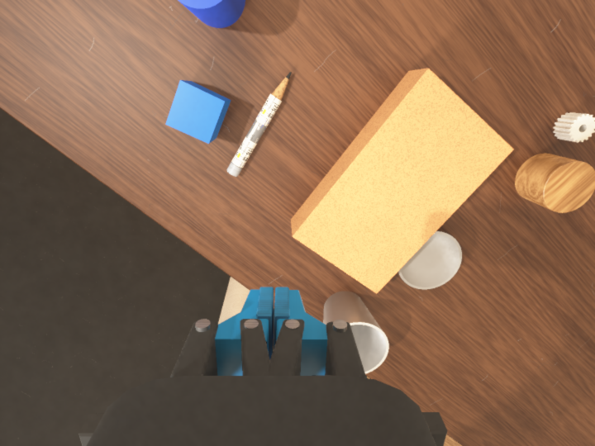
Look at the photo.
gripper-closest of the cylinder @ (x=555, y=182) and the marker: The marker.
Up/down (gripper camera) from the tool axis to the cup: Down.
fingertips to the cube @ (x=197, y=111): 3.1 inches left; 2.3 inches up; 9.2 inches forward.
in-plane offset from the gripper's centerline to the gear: 12.4 inches right; 1.6 inches up.
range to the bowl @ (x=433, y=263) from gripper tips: 14.3 inches.
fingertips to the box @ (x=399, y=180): 10.1 inches.
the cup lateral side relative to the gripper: Right.
